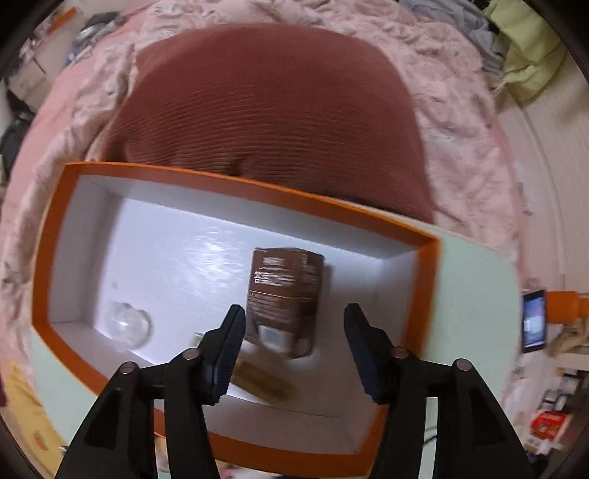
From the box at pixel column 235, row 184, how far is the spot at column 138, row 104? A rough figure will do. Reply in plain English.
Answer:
It comes to 0.13 m.
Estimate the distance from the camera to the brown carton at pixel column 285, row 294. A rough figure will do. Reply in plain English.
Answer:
I'd estimate 0.12 m.
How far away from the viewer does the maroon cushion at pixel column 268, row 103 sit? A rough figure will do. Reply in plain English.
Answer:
Somewhere near 0.12 m.
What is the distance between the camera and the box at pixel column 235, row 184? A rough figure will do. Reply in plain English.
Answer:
The box at pixel column 235, row 184 sits about 0.09 m away.
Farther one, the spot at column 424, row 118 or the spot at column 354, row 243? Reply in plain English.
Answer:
I'd go with the spot at column 424, row 118.
